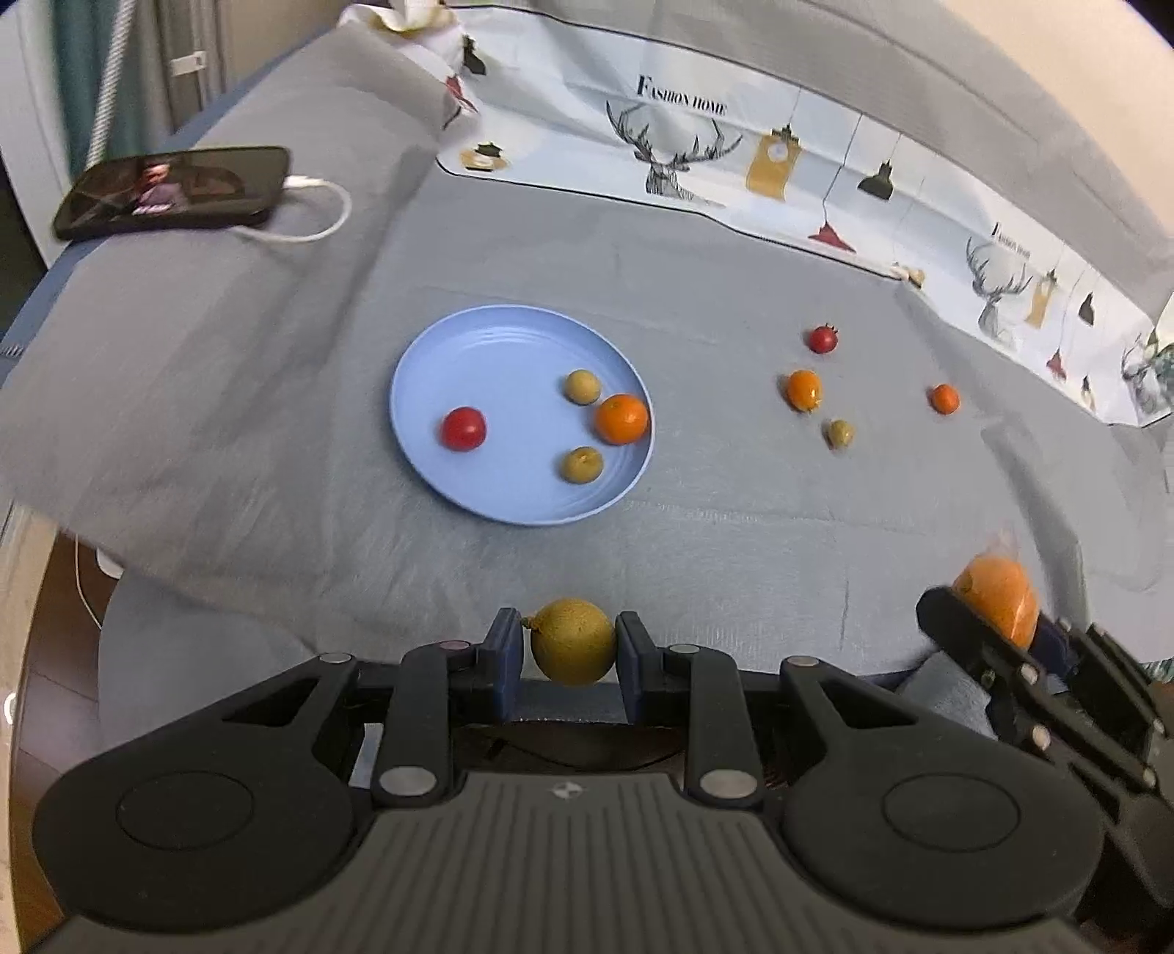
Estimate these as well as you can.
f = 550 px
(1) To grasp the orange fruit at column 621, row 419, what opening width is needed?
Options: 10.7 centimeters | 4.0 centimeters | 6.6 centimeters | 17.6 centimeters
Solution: 4.0 centimeters
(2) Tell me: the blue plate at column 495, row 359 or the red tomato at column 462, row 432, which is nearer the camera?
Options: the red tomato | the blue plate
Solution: the red tomato
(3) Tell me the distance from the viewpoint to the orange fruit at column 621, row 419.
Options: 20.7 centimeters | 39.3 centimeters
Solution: 39.3 centimeters
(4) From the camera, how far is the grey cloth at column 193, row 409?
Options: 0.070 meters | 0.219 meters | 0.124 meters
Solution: 0.219 meters
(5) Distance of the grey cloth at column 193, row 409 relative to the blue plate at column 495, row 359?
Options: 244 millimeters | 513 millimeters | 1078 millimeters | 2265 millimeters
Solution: 244 millimeters
